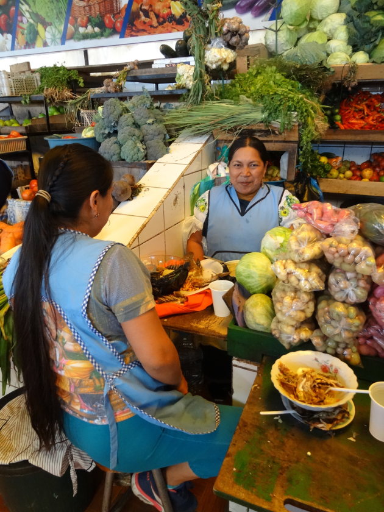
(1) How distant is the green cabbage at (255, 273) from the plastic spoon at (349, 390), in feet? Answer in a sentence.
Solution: Between the plastic spoon at (349, 390) and the green cabbage at (255, 273), the distance is 1.4 ft.
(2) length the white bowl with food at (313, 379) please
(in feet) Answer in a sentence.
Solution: The longest visible dimension of the white bowl with food at (313, 379) is 0.7 ft.
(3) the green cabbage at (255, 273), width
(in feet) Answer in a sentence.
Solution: From the image, the width of the green cabbage at (255, 273) is estimated at 0.4 ft.
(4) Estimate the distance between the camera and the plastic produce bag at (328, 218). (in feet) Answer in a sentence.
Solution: The photo places the plastic produce bag at (328, 218) at a depth of 3.6 ft.
